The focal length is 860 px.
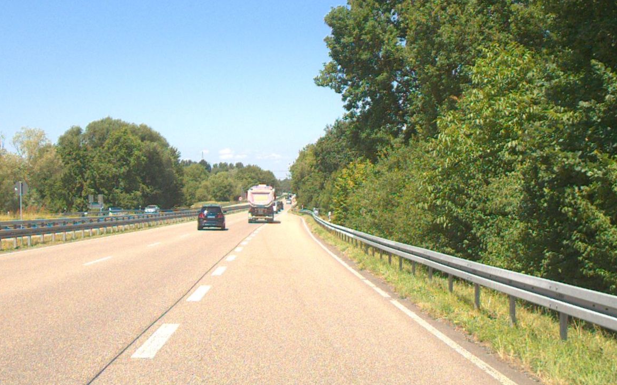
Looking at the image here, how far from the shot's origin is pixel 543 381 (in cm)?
803

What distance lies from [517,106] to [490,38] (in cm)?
571

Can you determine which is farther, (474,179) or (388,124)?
(388,124)

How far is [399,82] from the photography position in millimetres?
37235

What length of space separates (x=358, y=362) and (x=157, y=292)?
808cm

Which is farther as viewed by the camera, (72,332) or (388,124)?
(388,124)

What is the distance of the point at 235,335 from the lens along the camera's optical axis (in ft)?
35.1

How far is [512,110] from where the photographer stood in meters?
18.6

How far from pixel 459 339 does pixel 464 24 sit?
49.9ft

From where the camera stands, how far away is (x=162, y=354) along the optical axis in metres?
9.14

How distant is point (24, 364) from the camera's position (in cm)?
846

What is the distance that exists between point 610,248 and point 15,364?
300 inches

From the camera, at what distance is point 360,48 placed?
3794 centimetres

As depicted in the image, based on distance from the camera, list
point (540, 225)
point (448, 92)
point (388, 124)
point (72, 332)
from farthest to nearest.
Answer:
point (388, 124) > point (448, 92) > point (540, 225) > point (72, 332)

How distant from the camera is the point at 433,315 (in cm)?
1297

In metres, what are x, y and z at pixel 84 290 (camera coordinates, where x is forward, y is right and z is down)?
(16.53, -4.37, 1.82)

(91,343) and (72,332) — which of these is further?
(72,332)

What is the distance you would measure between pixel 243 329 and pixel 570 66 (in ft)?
22.2

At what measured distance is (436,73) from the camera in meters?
25.0

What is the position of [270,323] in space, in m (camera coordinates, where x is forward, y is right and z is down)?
(11.85, -0.53, 1.74)

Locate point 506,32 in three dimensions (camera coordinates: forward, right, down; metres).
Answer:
(23.99, 5.46, -4.23)

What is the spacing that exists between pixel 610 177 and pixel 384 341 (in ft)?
12.4

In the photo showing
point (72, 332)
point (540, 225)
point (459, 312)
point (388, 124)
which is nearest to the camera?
point (72, 332)
